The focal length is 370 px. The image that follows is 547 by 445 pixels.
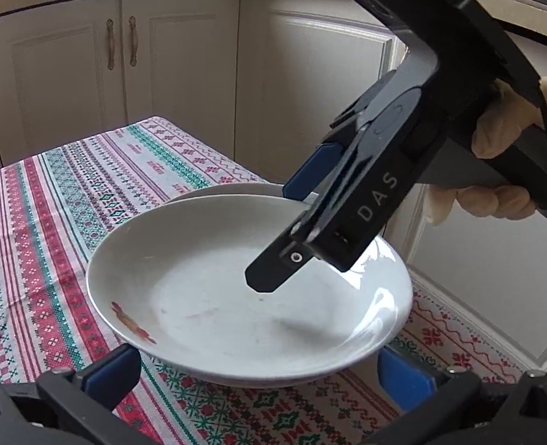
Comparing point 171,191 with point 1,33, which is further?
point 1,33

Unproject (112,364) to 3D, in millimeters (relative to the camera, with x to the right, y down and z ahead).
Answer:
(-53, 46, 107)

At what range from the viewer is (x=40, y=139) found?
830mm

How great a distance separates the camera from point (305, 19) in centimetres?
83.9

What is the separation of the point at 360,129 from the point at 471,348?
0.168 metres

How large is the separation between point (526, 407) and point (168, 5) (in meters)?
1.091

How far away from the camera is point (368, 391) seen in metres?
0.197

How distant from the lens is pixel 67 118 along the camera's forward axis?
857 millimetres

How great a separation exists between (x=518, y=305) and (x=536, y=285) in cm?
6.6

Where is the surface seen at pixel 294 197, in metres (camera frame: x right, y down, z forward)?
(0.015, -0.018, 0.267)

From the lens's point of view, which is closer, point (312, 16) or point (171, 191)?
point (171, 191)

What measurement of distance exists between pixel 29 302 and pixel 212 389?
0.520ft

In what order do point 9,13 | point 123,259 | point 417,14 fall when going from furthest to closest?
point 9,13, point 123,259, point 417,14

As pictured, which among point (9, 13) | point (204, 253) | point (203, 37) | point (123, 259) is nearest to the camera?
point (123, 259)

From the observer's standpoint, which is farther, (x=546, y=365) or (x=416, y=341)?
(x=546, y=365)

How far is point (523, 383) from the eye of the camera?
73mm

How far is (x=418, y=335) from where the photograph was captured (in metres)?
0.231

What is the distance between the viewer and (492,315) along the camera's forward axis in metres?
0.704

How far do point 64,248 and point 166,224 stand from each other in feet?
0.448

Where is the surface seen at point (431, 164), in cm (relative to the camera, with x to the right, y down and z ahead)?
(8.0, -3.0, 17.4)

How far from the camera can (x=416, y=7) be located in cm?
12.4

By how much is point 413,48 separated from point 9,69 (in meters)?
0.935

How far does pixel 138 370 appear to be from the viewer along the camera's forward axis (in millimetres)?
123
